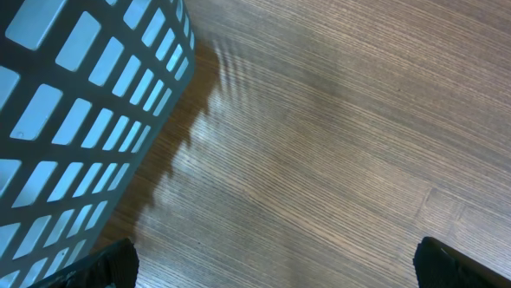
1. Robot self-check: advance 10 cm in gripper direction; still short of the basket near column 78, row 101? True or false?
False.
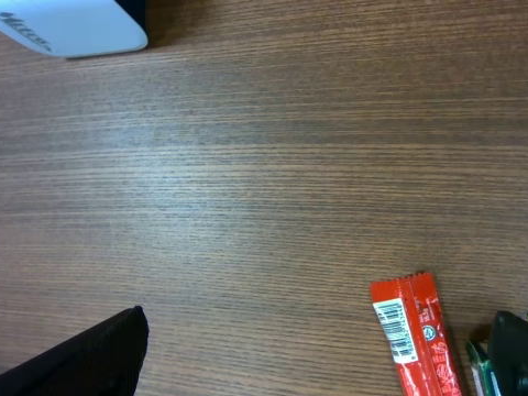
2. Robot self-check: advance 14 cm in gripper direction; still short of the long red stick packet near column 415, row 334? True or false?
False.
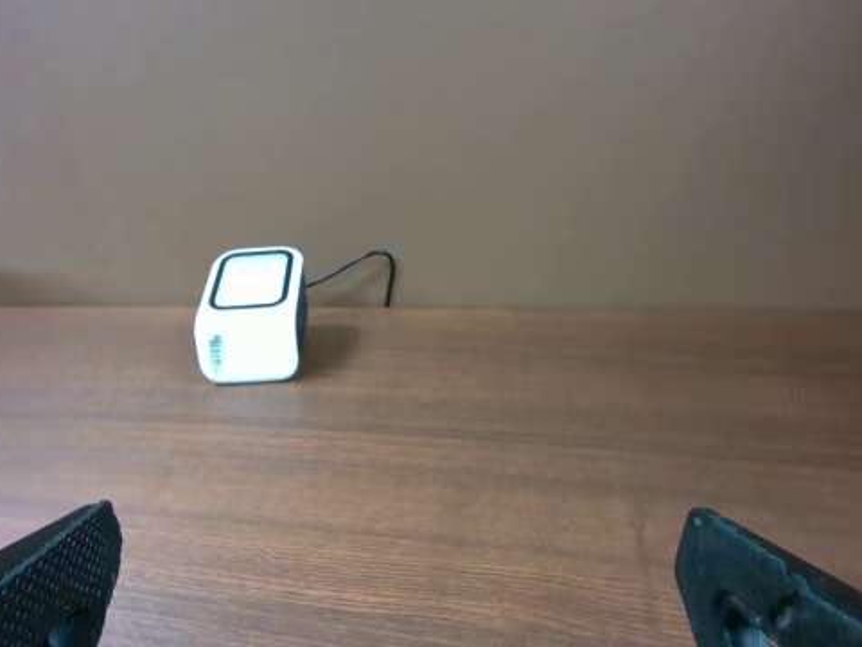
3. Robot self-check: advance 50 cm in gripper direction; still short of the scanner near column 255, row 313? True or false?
False.
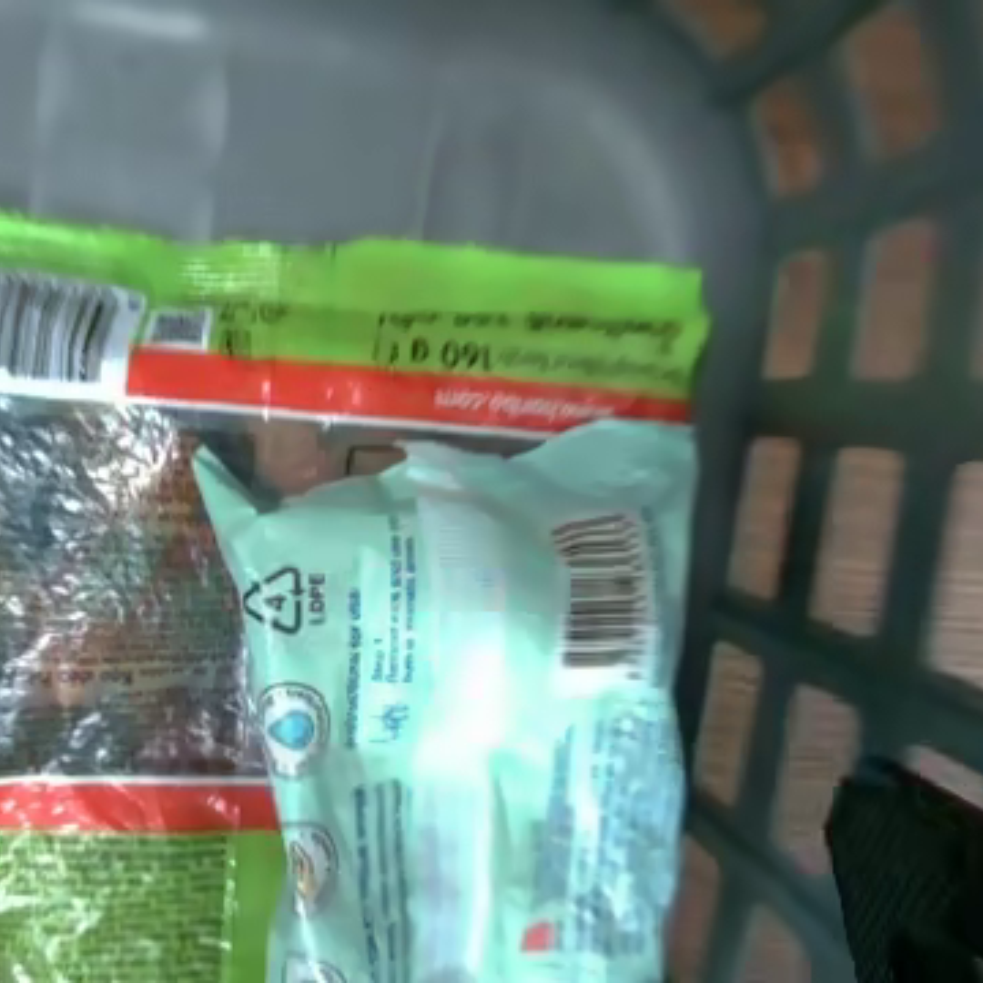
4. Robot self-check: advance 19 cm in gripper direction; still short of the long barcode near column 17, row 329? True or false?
False.
